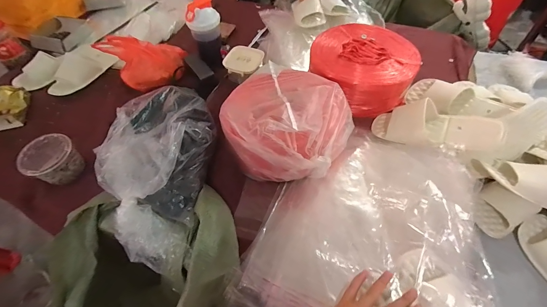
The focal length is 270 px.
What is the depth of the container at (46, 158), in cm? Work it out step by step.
Edge pixels: (16, 161), (84, 161)
True size ≈ 17.0 cm
Apparent size = 84 − 16 = 68 px
Distance from the camera = focal length × true size ÷ apparent size = 270 × 17.0 ÷ 68 = 67.5 cm
